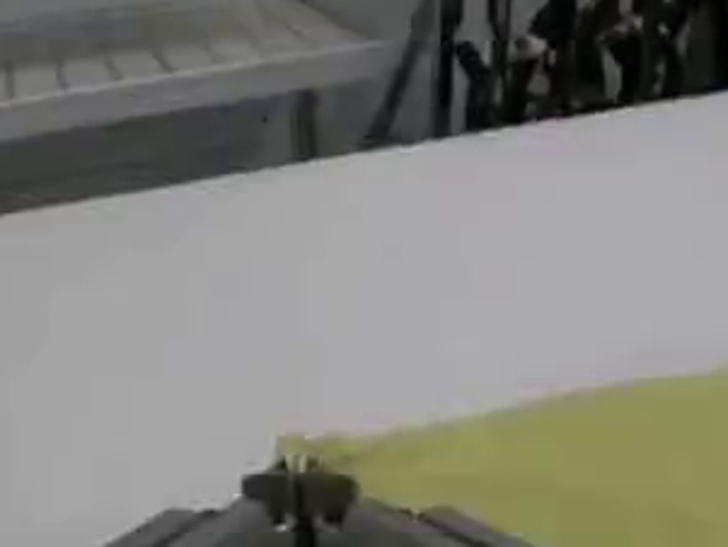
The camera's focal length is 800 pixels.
[request] I'm wondering how far pixel (351, 42) is from the green cloth @ (634, 540). Roughly is fine.
[reply] 81 cm.
[request] Is pixel (511, 3) more in the foreground than the green cloth @ (634, 540)? True or false?
[reply] False.
[request] Camera-to-pixel (475, 146) range? Roughly is fine.
[reply] 48 cm.
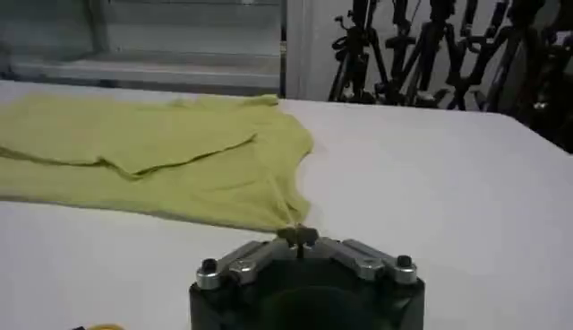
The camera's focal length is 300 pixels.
[request] I'm wondering how far pixel (329, 108) is from the shirt @ (160, 152). Roughly is fine.
[reply] 29 cm.
[request] Is the shirt @ (160, 152) more in the foreground than pixel (329, 108)? True or false?
[reply] True.
[request] Camera-to-pixel (474, 171) range? Roughly is fine.
[reply] 34 cm.
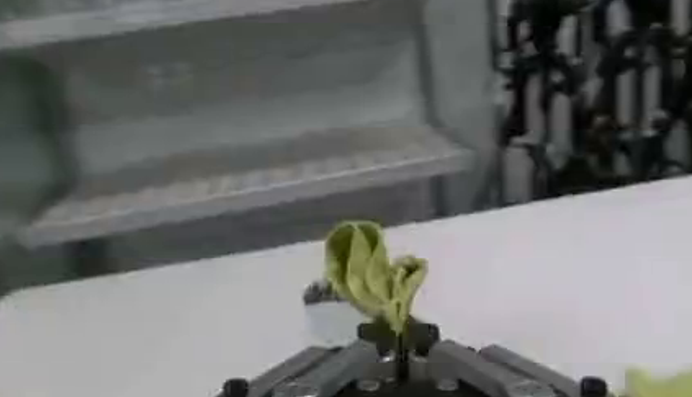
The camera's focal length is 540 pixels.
[request] I'm wondering how far pixel (208, 128) is from pixel (164, 242). Roughly is fine.
[reply] 32 cm.
[request] Is pixel (164, 242) more in the foreground than pixel (84, 22)? True or false?
[reply] False.
[request] Camera-to-pixel (359, 152) range? Roughly is fine.
[reply] 123 cm.
